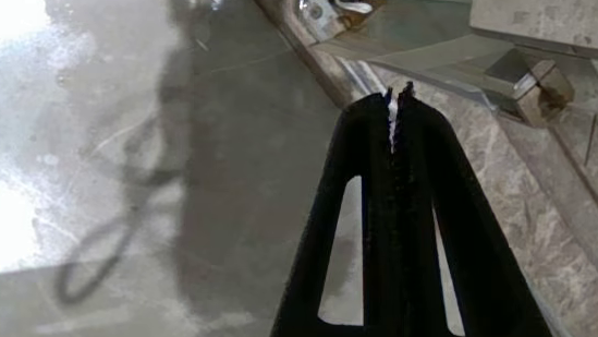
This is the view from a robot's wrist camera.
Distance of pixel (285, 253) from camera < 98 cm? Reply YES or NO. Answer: YES
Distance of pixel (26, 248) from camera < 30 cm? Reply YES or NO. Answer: NO
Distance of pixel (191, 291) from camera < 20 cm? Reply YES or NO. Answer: NO
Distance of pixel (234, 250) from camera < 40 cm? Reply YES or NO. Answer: NO
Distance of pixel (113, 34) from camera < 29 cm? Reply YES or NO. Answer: NO
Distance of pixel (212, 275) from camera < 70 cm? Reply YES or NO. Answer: YES
